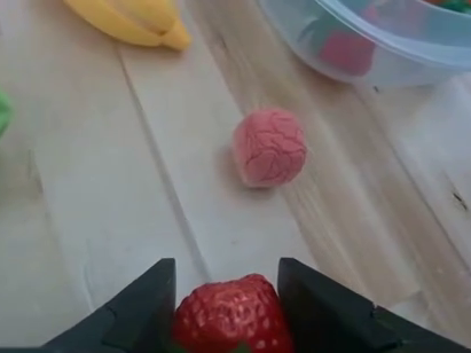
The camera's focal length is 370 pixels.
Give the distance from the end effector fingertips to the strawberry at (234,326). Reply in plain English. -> The strawberry at (234,326) sits 1.0 inches from the gripper's fingertips.
